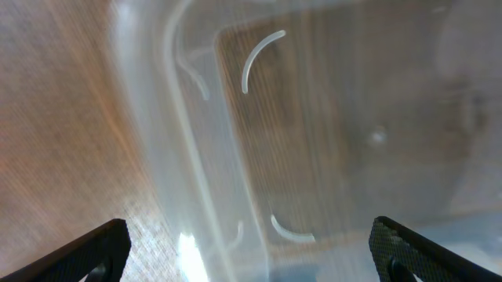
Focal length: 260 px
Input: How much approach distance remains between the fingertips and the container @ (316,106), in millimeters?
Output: The approach-axis offset between the TCP and the container @ (316,106) is 78mm.
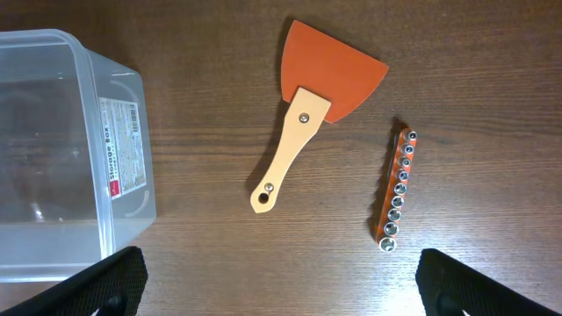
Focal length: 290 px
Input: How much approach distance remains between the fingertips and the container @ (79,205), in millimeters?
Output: The approach-axis offset between the TCP and the container @ (79,205) is 194mm.
